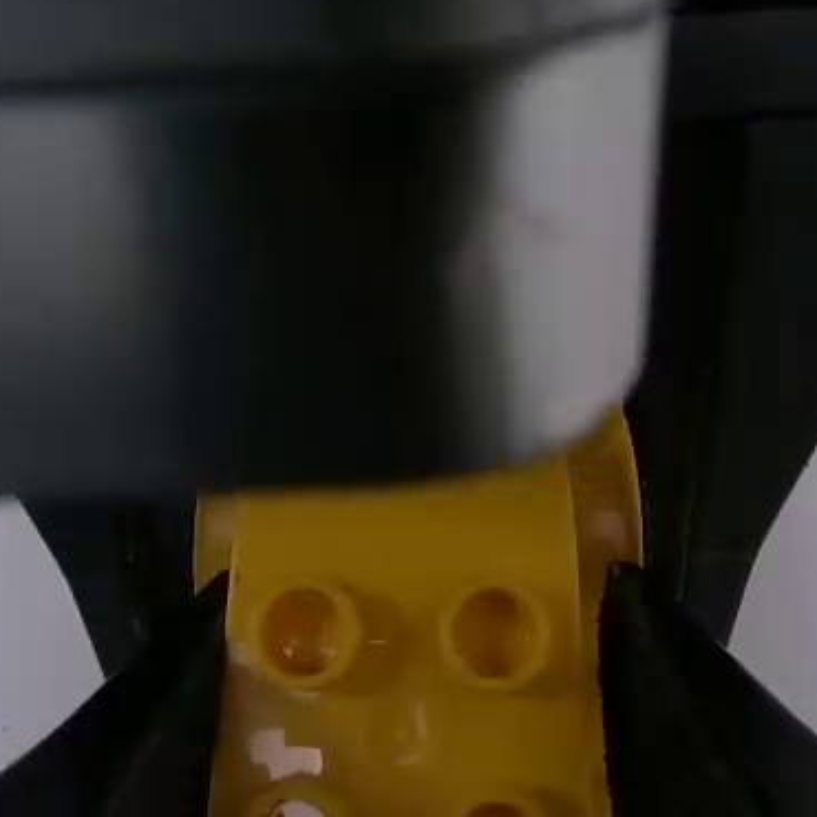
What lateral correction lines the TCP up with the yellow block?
Left by 2 millimeters.
